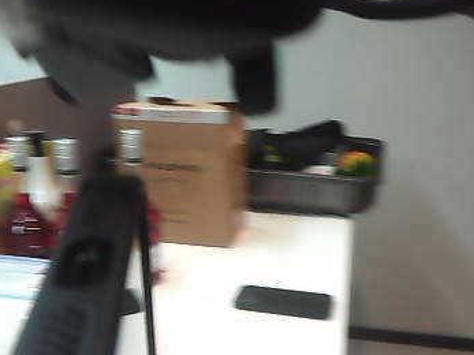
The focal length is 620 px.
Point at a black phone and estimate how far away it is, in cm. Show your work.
Position in the image: (256, 298)
Edge pixels: (237, 296), (329, 307)
Span in the image = √((329 - 237)² + (307 - 296)²) = 93 px
Actual span ≈ 15.3 cm
Depth = focal length × actual span / span in the image = 620 × 15.3 / 93 = 102.0 cm
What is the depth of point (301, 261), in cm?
122.0
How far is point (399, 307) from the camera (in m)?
2.253
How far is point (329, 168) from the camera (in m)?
1.570
